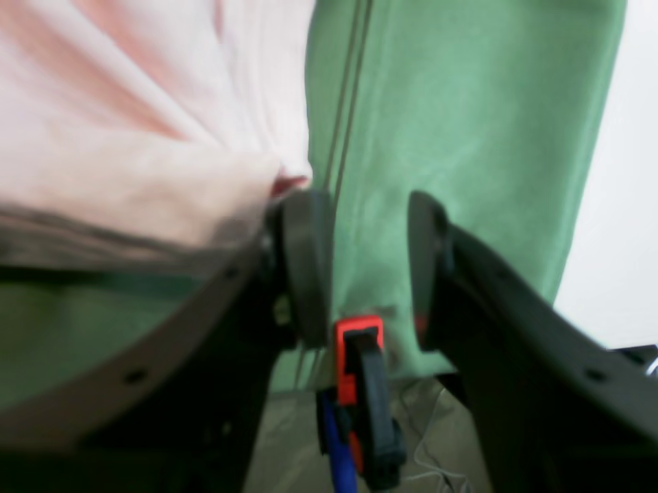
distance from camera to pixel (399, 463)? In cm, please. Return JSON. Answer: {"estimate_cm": 20.2}
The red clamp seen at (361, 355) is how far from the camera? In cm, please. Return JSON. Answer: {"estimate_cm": 20.6}
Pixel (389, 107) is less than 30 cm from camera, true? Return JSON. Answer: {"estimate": true}
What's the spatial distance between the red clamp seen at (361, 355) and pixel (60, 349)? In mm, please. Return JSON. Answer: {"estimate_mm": 143}
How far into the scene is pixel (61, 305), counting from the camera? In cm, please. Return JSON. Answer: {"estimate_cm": 18.2}
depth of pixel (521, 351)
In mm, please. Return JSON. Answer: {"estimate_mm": 61}
